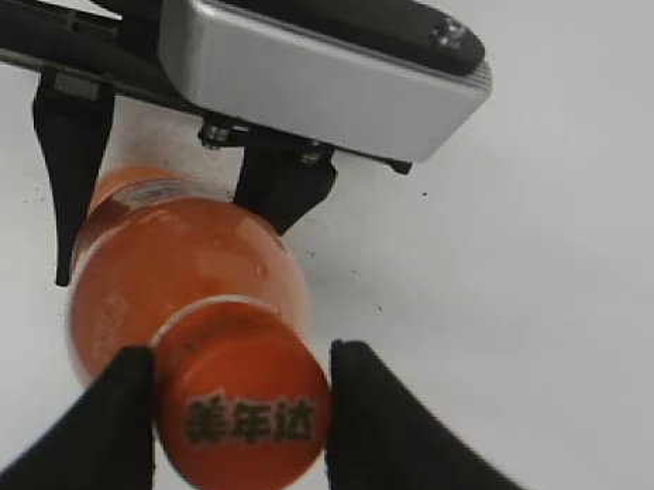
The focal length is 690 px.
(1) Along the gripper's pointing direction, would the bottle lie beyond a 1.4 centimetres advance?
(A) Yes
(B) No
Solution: (A)
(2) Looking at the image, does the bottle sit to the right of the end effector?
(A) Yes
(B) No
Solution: (B)
